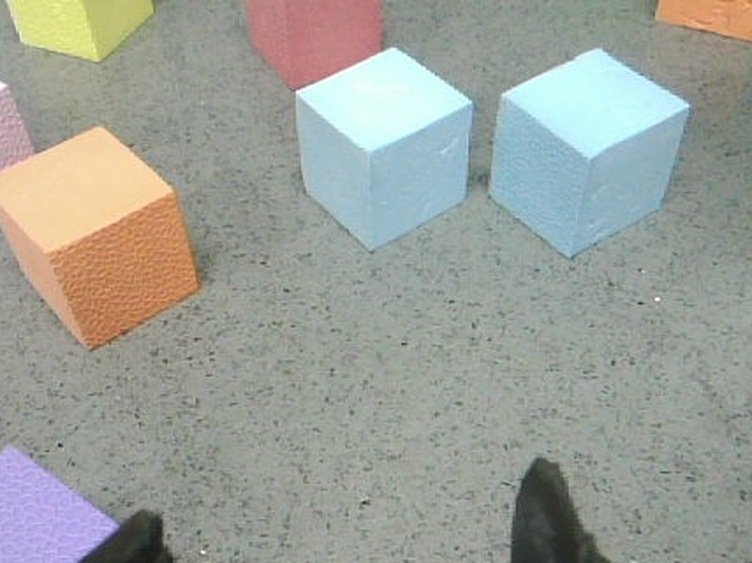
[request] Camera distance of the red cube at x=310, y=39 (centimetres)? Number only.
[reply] 49.0
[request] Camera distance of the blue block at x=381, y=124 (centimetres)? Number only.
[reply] 38.8
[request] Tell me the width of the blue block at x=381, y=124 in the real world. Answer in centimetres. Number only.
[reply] 9.4
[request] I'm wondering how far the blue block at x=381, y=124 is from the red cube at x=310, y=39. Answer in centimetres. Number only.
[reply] 13.4
